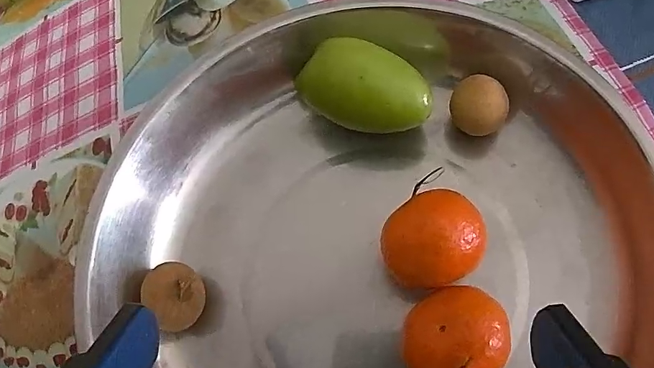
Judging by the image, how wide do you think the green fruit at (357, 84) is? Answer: Approximately 35 mm
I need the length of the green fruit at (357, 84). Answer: Approximately 52 mm
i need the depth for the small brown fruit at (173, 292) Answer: Approximately 149 mm
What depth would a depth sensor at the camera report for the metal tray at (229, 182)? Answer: Approximately 185 mm
